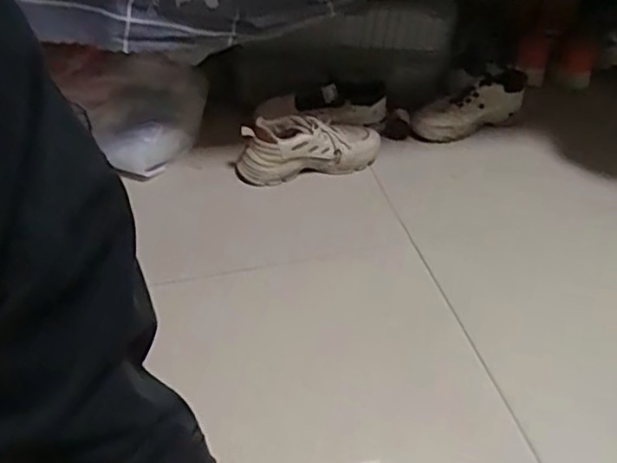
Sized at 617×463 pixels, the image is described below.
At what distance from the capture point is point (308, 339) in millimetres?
1048

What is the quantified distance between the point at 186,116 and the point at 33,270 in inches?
39.73

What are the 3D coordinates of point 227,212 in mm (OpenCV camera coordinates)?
(-149, -34, 1120)

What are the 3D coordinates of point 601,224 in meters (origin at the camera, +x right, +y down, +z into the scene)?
(0.565, -0.014, 1.174)

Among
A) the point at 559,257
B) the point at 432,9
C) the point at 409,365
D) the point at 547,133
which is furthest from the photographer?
the point at 547,133

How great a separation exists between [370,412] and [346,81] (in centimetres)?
66.4

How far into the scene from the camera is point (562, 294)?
4.189ft

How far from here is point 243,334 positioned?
1.079 m

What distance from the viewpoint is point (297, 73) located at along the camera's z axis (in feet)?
4.110

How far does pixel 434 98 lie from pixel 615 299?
54.1 cm

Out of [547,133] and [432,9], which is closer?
[432,9]

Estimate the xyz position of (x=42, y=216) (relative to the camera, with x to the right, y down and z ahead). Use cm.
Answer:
(-10.9, -0.6, 24.8)

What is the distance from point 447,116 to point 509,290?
39.6 centimetres

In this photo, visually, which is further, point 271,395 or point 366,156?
point 366,156

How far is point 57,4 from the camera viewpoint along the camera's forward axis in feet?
2.998

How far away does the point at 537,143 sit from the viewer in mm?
1339

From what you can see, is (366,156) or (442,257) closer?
(366,156)

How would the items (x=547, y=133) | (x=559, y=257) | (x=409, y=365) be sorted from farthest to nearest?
(x=547, y=133)
(x=559, y=257)
(x=409, y=365)

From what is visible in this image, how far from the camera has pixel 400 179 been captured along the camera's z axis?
1.340m

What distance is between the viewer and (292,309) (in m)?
1.055

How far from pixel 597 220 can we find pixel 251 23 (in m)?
0.753

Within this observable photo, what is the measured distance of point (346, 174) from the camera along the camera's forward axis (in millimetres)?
1204

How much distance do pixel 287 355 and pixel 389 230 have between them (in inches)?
11.36
